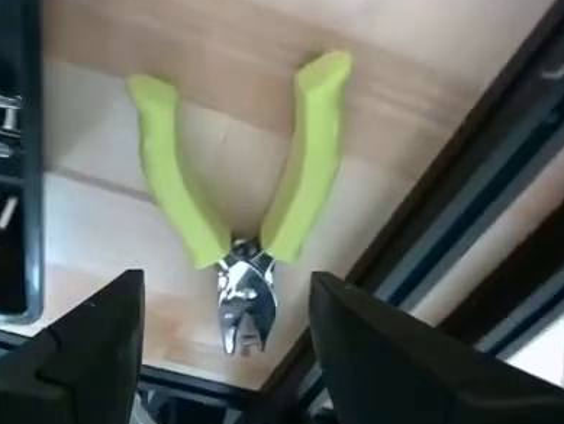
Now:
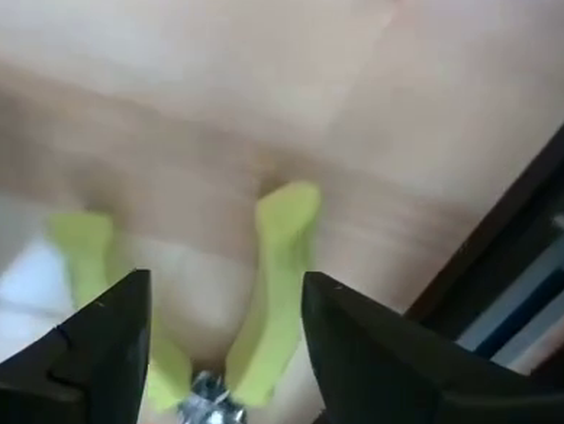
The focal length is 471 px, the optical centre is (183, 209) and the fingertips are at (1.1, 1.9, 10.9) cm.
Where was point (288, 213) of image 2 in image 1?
[326, 75]
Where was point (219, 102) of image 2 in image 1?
out of view
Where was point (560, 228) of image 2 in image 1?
[545, 83]
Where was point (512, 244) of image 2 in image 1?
[506, 105]
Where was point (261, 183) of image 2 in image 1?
[301, 56]
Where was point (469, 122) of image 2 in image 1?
[475, 2]
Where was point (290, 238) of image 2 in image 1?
[329, 96]
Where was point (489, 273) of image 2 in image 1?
[486, 135]
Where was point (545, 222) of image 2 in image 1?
[537, 77]
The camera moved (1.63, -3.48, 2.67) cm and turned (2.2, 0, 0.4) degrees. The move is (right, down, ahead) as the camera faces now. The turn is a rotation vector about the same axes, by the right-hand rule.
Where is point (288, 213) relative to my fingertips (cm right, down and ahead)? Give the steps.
In image 1: (326, 75)
Lens distortion: small
With the camera's turn undone = (326, 75) rotated by (-2.2, 0, -0.4) degrees = (324, 93)
Disparity in y = 93 - 213 = -120 px
Pixels from centre = 93 - 209 = -116 px
Depth = (focal length * move down - pixels from centre * move ahead) / disparity = (471 * (-3.48) - (-116) * 2.67) / (-120) = (-1639.08 - (-309.72)) / (-120) = -1329.36 / (-120) = 11.1 cm
Right of the camera = (x - centre x) * depth / focal length = (288 - 183) * 11.1 / 471 = 2.5 cm
Down from the camera = (y - centre y) * depth / focal length = (213 - 209) * 11.1 / 471 = 0.1 cm
From the fingertips = (right, down, depth) - fingertips = (2.5, 0.1, 11.1) - (1.1, 1.9, 10.9) = (1.4, -1.8, 0.2) cm
Between the fingers? maybe
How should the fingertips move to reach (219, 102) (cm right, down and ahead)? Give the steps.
In image 1: out of view, so can't triangulate
Depth ~ 10.8 cm
Right of the camera = (x - centre x) * depth / focal length = (219 - 183) * 10.8 / 471 = 0.8 cm
Down from the camera = (y - centre y) * depth / focal length = (102 - 209) * 10.8 / 471 = -2.5 cm
From the fingertips = (right, down, depth) - fingertips = (0.8, -2.5, 10.8) - (1.1, 1.9, 10.9) = (-0.3, -4.4, -0.1) cm
Between the fingers? no
